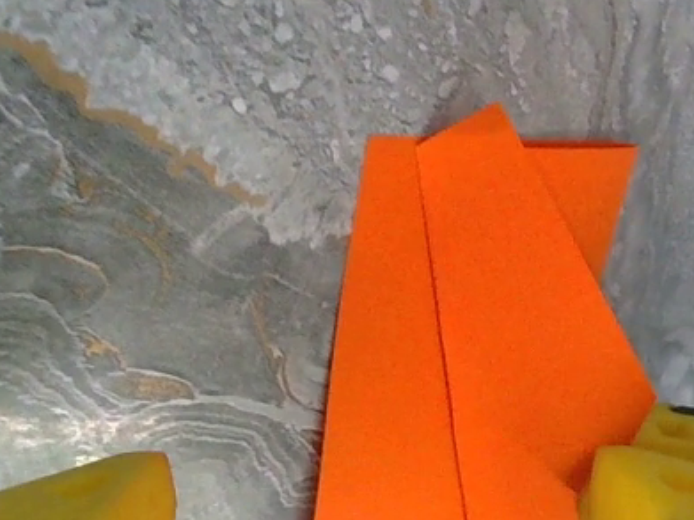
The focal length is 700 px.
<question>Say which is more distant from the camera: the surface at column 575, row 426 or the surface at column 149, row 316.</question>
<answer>surface at column 575, row 426</answer>
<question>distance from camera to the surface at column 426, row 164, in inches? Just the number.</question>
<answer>5.5</answer>
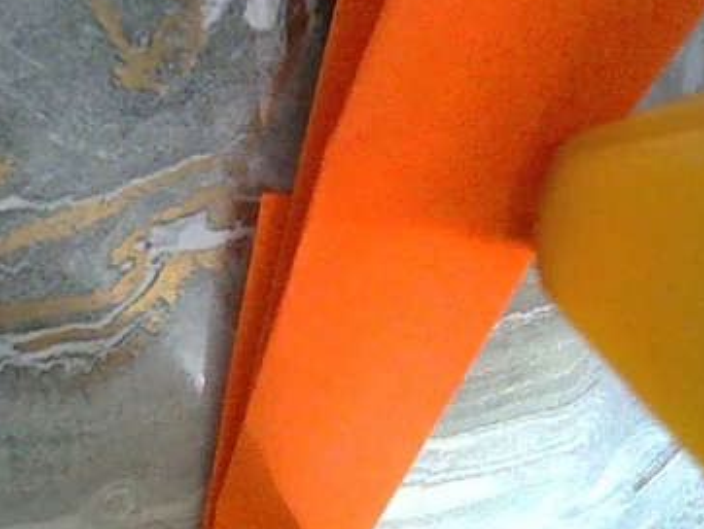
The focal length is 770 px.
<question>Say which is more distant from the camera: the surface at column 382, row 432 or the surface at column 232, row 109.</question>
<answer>surface at column 382, row 432</answer>
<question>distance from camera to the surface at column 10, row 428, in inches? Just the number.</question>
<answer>2.5</answer>
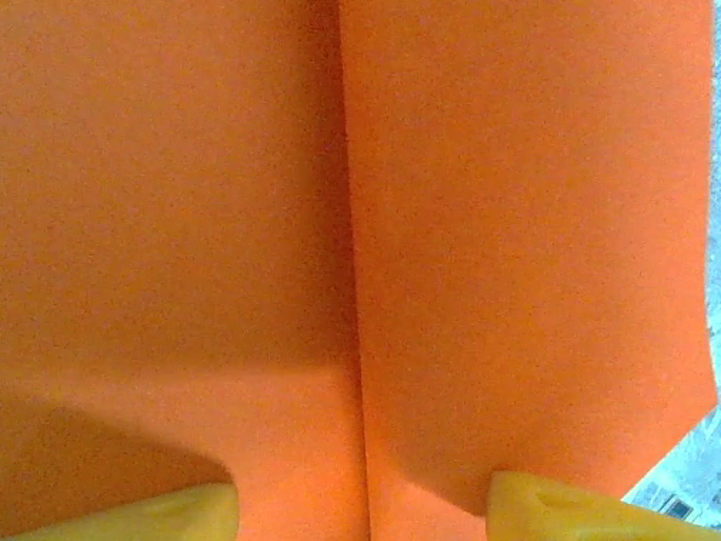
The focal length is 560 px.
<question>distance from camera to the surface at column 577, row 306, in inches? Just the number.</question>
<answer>3.4</answer>
